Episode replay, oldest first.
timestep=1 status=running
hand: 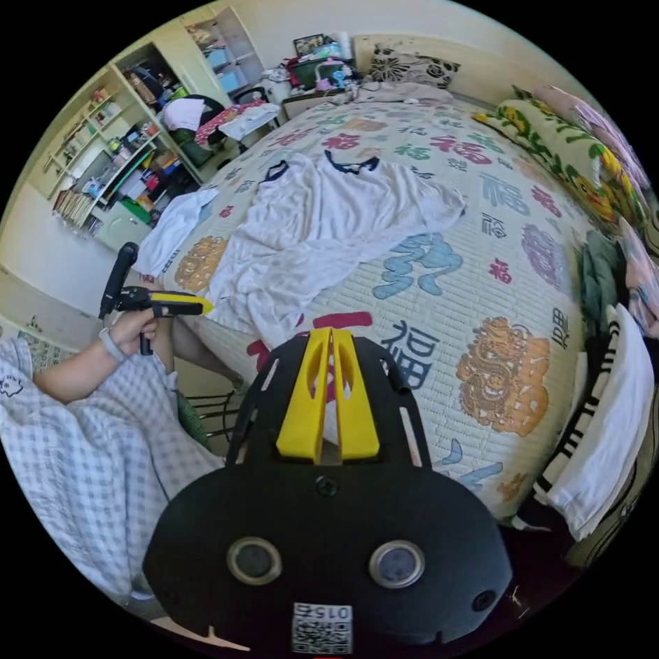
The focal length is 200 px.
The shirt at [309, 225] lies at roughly 355 mm from the camera.
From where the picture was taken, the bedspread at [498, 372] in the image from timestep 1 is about 213 mm away.
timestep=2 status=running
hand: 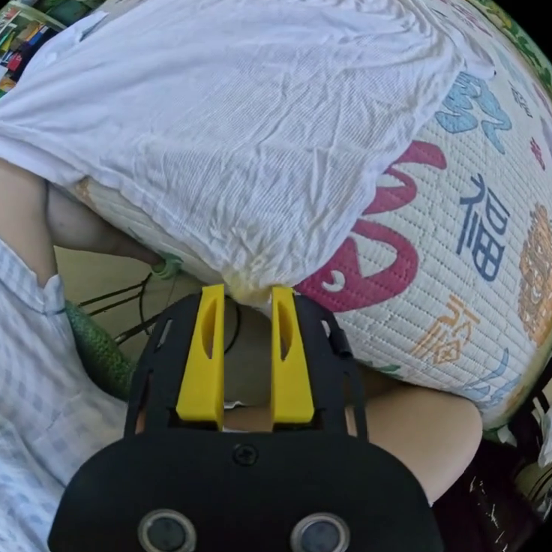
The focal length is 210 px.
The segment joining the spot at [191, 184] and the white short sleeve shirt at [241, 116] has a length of 67 mm.
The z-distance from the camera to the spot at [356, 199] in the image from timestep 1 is 354 mm.
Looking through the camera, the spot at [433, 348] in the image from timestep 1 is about 246 mm away.
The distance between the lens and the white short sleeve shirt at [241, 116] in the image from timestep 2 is 137 mm.
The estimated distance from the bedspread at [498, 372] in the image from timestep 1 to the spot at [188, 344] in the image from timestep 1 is 696 mm.
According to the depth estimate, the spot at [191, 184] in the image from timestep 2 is 146 mm from the camera.
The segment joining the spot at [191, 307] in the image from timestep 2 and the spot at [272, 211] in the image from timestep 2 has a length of 86 mm.
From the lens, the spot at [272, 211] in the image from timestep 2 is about 143 mm away.
